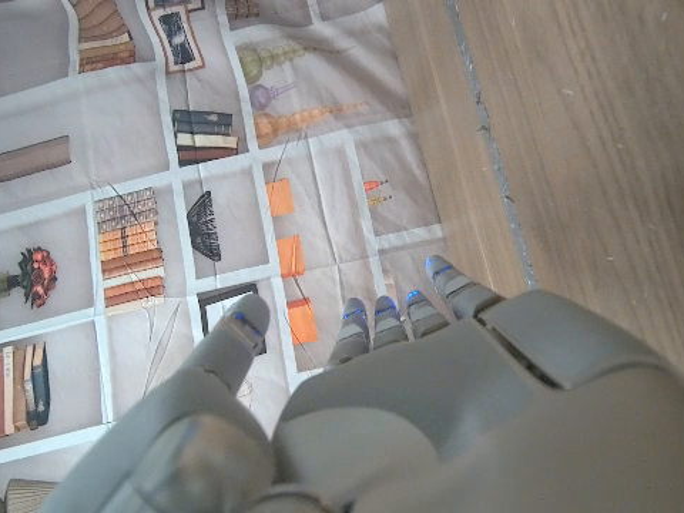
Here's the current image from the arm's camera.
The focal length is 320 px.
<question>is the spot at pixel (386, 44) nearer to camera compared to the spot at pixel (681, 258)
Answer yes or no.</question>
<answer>No</answer>
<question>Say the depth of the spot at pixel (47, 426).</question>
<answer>550 millimetres or so.</answer>
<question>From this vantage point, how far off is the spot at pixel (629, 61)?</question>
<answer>It's roughly 115 millimetres from the lens.</answer>
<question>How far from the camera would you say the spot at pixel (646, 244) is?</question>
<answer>Roughly 124 millimetres.</answer>
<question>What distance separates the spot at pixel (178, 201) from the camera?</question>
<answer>About 575 millimetres.</answer>
